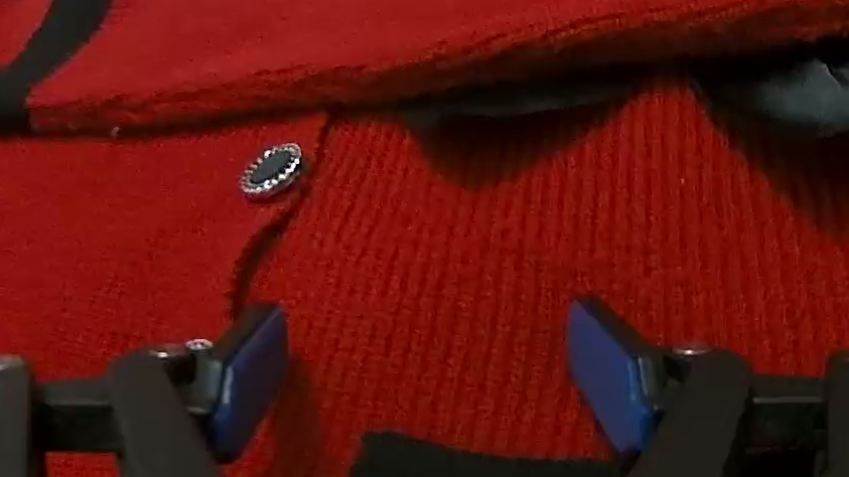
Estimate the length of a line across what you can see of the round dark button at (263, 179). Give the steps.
True size ≈ 2.2 cm
Opposite edges: (244, 197), (300, 148)
Apparent size = √((300 - 244)² + (197 - 148)²) = 74 px
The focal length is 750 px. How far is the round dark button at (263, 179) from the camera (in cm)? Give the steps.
Depth = focal length × true size / apparent size = 750 × 2.2 / 74 = 22.3 cm
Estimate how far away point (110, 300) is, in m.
0.198
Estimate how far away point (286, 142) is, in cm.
22.7
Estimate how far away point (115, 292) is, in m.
0.200
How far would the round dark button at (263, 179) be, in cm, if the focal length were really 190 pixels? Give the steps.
Depth = focal length × true size / apparent size = 190 × 2.2 / 74 = 5.6 cm
